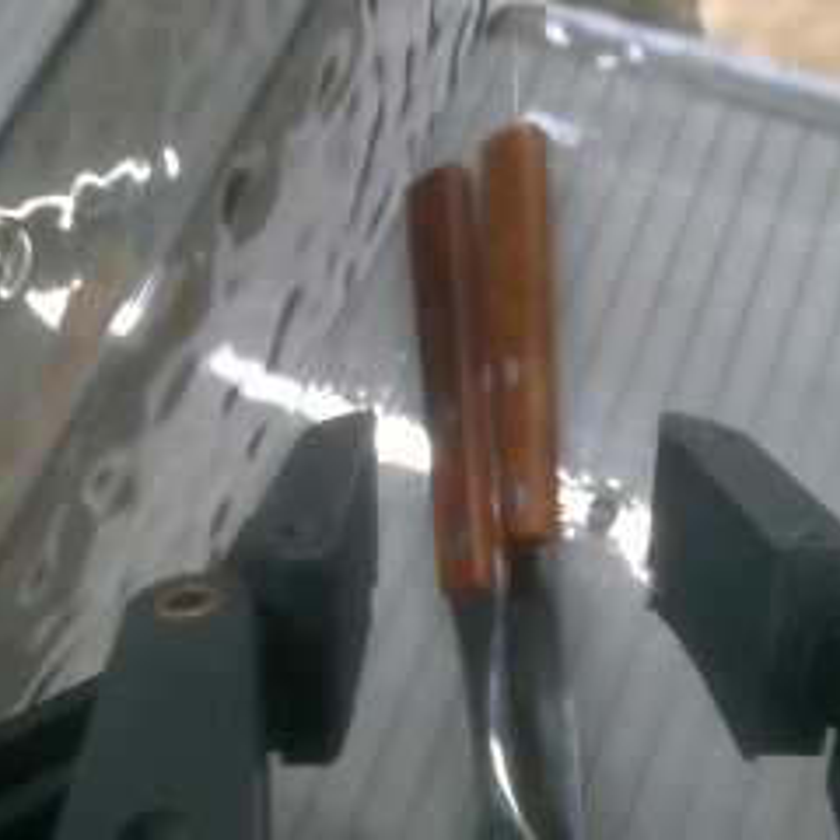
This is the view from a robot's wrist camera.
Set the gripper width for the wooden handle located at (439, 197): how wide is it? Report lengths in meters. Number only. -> 0.014
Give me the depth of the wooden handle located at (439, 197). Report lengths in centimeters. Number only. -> 18.2
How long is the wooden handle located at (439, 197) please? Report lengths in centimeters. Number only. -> 10.0
